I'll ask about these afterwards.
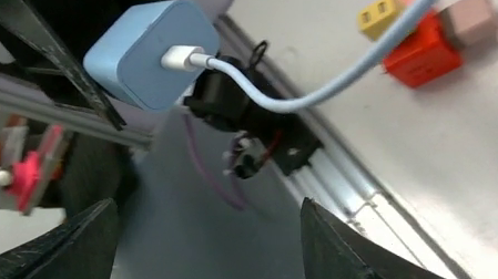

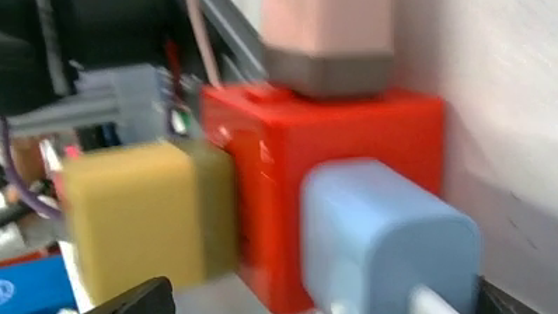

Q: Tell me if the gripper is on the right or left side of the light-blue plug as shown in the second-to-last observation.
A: right
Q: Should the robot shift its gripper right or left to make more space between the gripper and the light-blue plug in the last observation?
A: left
